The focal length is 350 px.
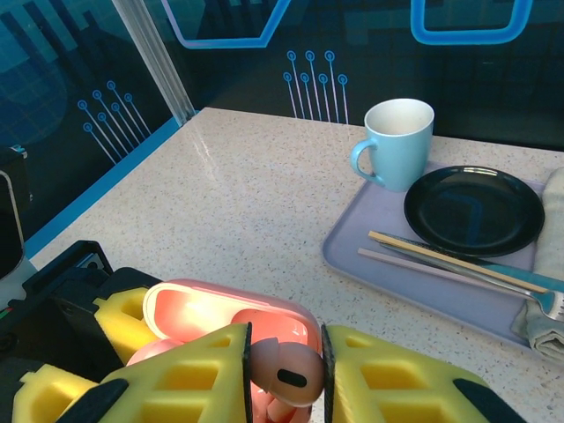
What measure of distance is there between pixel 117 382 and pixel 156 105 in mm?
841

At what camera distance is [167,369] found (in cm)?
6.8

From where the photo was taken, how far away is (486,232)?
15.43 inches

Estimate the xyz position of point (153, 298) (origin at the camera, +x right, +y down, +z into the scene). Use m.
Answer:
(-0.044, 0.028, 0.116)

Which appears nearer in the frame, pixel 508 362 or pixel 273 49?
pixel 508 362

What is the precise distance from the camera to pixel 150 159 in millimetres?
715

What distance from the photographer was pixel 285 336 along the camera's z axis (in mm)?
110

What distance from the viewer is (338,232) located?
1.498ft

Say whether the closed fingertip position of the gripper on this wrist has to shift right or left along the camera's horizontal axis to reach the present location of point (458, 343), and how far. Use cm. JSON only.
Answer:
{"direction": "right", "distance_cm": 17.0}

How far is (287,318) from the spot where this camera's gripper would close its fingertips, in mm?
18

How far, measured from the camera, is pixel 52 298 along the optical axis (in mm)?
134

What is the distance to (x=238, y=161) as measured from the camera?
0.633m

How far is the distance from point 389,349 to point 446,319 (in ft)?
1.058

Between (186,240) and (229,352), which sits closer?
(229,352)

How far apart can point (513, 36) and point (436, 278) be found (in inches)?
12.08

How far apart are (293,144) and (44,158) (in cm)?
46.2

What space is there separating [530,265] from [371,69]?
35.3 centimetres

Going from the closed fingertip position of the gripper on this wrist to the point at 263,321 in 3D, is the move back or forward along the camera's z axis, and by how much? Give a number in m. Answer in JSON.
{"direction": "forward", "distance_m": 0.020}

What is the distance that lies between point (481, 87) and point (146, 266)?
0.536m

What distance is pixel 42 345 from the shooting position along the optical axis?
13.5 centimetres

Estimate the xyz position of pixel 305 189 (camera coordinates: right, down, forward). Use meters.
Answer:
(0.034, -0.040, 0.538)

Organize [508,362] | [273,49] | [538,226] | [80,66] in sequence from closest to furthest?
[508,362] < [538,226] < [273,49] < [80,66]

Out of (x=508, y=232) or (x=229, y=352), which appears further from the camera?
(x=508, y=232)

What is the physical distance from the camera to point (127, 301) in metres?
0.132

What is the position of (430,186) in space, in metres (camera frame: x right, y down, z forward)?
(0.193, -0.038, 0.451)

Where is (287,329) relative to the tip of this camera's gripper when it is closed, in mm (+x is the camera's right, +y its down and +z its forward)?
(0, 2, 18)

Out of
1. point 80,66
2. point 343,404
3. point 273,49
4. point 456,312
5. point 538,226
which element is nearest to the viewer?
point 343,404
